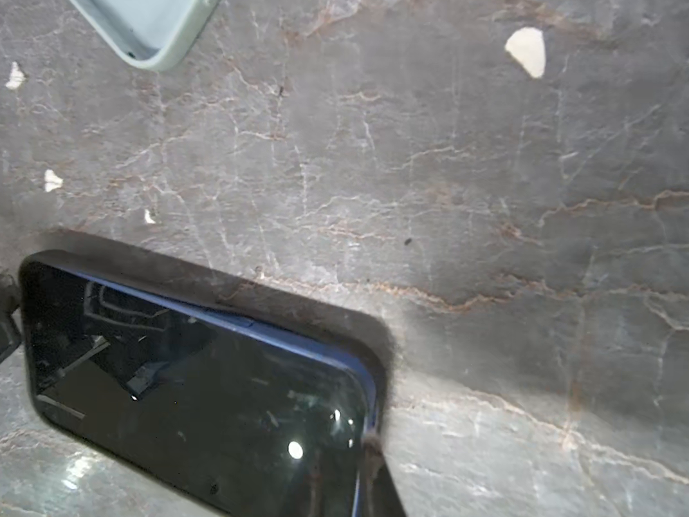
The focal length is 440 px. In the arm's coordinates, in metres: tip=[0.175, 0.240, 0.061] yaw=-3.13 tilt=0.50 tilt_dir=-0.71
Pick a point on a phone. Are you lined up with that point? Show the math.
Phone: pixel (186, 391)
Going straight down, the gripper lands at: (393, 373)
Error right in the image ~ -0.071 m
Error up in the image ~ -0.013 m
Image right, in the arm's axes = (cos(yaw), sin(yaw)) = (cos(-3.13), sin(-3.13)) = (-1.000, -0.012)
Image up, in the arm's axes = (-sin(yaw), cos(yaw)) = (0.012, -1.000)
Move = error right * image right + error up * image up = -0.071 * (-1.000, -0.012) + (-0.013) * (0.012, -1.000) = (0.071, 0.014) m
Goal = tip + move = (0.175, 0.240) + (0.071, 0.014) = (0.246, 0.254) m
Distance to move = sqrt(0.071**2 + 0.014**2) = 0.072 m
Lined up (within 0.02 m)? 0.072 >= 0.02, so no
